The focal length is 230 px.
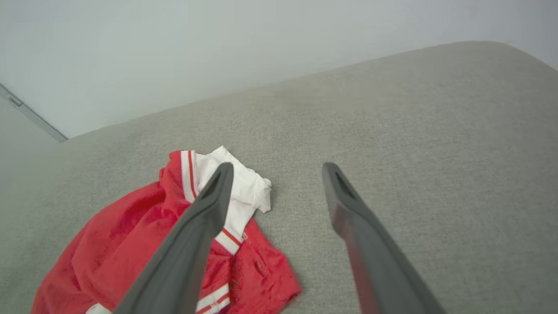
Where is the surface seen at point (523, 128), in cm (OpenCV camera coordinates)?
(25.7, -3.0, 22.6)

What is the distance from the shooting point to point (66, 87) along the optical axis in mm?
704

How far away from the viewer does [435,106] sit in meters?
0.28

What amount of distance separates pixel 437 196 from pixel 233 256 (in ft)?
0.64

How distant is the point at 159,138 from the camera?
15.78 inches

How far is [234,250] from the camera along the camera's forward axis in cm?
21.3

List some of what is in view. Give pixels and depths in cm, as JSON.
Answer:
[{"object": "garment", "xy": [134, 241], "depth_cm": 20.3}]

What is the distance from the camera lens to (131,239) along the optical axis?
204 mm

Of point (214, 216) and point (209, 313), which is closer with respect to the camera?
point (214, 216)

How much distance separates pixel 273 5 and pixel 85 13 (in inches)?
19.11

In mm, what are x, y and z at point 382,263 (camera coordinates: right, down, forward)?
(31, 32, 67)

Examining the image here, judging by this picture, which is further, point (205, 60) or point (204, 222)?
point (205, 60)

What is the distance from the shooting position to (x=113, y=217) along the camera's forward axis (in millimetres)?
229

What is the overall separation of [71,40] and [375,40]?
32.27 inches

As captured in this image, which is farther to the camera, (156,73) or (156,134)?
(156,73)

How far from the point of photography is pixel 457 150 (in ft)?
0.76

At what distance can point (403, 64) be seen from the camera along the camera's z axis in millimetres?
366

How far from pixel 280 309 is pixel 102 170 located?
0.39 m
